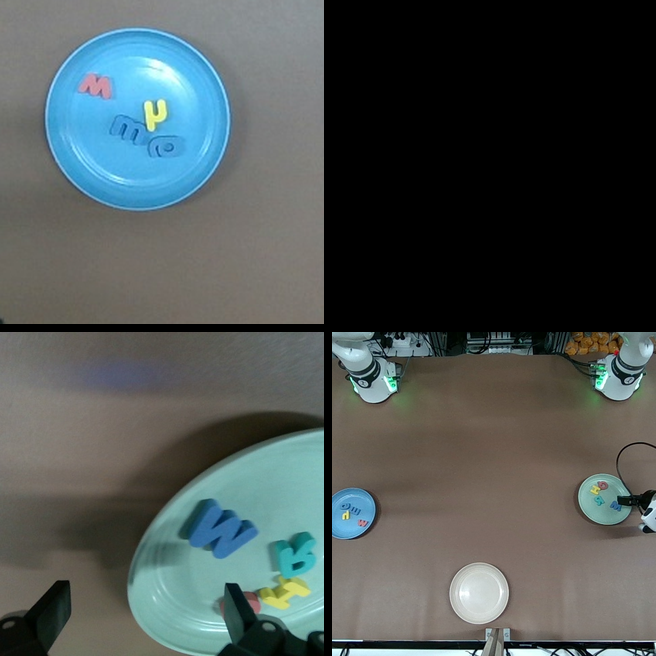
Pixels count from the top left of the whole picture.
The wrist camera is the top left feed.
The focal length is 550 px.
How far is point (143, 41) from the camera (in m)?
0.590
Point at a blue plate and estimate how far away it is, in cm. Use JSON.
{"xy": [136, 118], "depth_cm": 60.7}
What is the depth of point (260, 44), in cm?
60.5
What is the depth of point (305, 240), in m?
0.636
